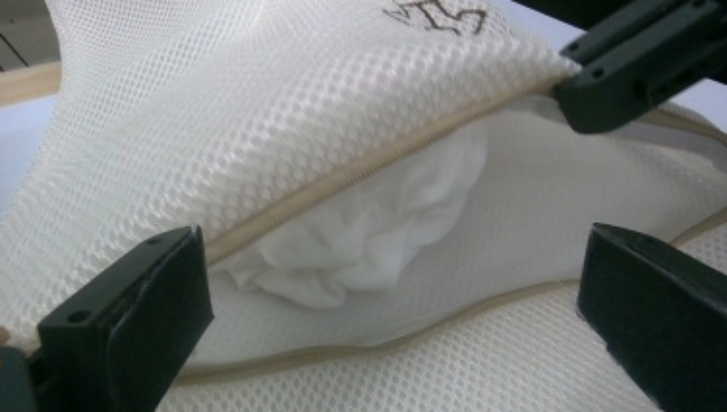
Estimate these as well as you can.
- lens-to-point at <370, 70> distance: 9.4 cm
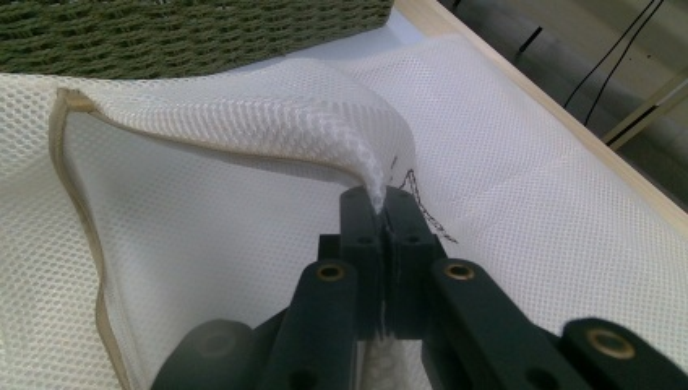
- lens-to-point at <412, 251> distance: 7.9 cm
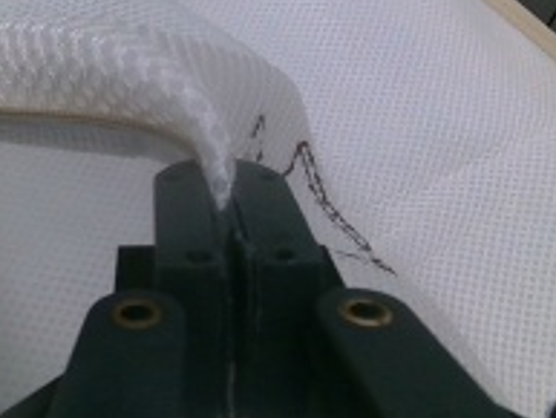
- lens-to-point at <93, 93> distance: 10.4 cm
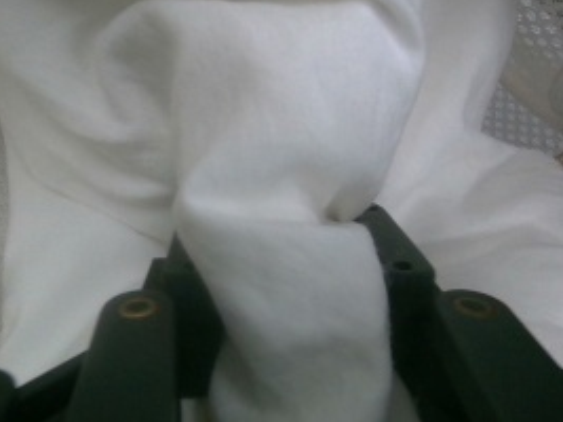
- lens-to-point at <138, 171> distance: 9.5 cm
